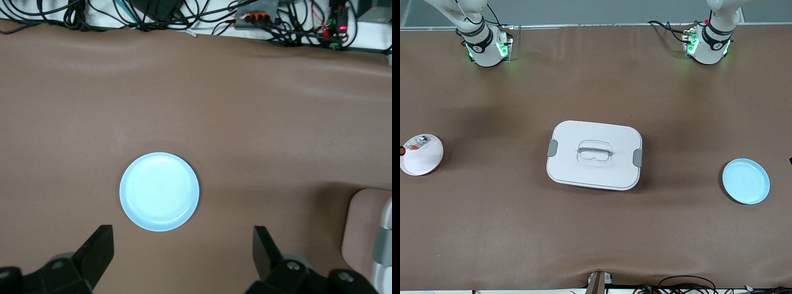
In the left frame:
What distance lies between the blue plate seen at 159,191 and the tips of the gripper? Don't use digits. Sixteen inches
